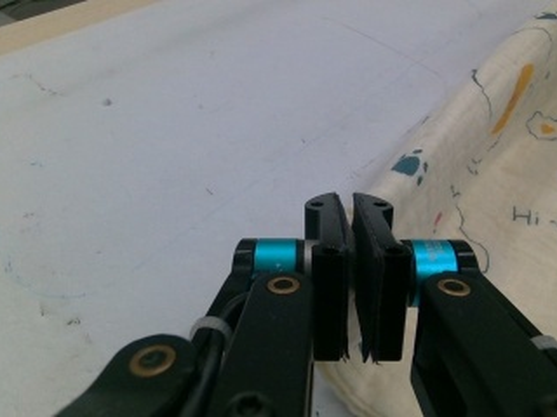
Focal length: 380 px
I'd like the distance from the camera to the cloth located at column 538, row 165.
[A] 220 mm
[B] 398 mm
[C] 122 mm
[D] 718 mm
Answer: A
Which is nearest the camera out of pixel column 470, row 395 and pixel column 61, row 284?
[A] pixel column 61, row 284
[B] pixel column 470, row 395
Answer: B
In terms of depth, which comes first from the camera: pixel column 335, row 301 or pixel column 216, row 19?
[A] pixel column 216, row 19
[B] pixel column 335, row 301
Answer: B
